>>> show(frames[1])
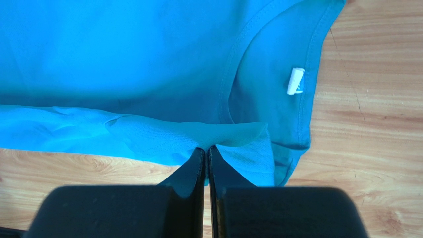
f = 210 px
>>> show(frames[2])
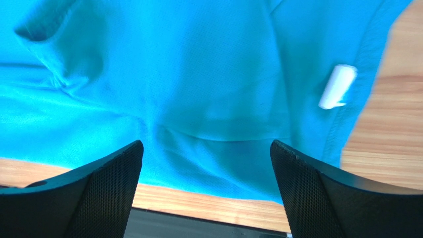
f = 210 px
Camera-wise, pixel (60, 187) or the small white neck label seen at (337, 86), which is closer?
Pixel (60, 187)
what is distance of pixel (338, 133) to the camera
15.9 centimeters
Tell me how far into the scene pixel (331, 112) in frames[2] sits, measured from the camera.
15.3 centimeters
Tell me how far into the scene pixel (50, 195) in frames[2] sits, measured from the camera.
6.4 centimeters
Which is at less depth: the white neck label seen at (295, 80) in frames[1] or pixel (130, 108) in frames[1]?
The white neck label seen at (295, 80) in frames[1]
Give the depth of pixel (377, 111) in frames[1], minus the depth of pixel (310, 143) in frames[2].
5.8 centimeters
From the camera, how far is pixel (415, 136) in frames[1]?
22.8 centimeters
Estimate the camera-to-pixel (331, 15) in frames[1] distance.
19.9 centimeters
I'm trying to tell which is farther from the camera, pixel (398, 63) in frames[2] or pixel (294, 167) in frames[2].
Pixel (398, 63) in frames[2]
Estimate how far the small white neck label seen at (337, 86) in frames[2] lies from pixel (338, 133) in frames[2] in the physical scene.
4.4 centimeters
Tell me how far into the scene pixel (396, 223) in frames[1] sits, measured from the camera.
26.9 centimeters
